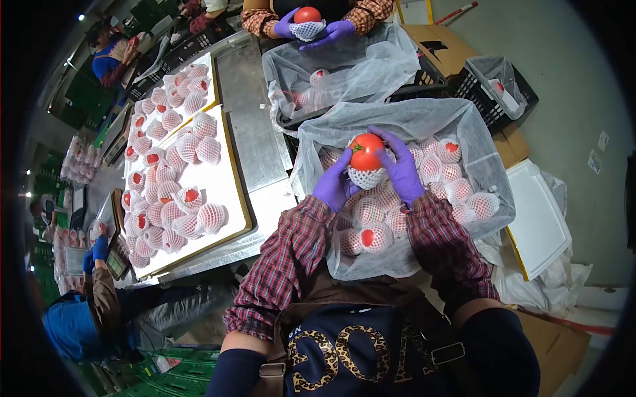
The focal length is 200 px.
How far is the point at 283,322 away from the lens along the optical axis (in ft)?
0.79

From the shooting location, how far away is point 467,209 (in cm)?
43.3

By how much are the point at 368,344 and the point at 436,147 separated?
0.59 metres

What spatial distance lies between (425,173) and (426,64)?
0.35 m

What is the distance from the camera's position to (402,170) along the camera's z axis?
322 mm

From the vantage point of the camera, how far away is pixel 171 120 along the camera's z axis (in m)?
0.57

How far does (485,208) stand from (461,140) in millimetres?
205

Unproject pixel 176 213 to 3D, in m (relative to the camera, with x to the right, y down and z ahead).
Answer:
(-0.467, 0.034, 0.482)

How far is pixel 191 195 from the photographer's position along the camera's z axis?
0.48 metres

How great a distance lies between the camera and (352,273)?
36.4cm

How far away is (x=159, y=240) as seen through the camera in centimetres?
47.7

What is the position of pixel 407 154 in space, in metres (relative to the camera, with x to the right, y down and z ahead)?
(0.131, -0.082, 0.328)

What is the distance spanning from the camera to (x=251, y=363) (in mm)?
166

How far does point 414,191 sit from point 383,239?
0.20 metres

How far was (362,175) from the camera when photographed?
1.158 feet

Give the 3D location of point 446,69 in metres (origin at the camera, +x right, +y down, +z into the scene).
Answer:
(0.681, -0.787, 0.868)

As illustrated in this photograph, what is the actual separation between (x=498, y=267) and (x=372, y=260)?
1470 millimetres
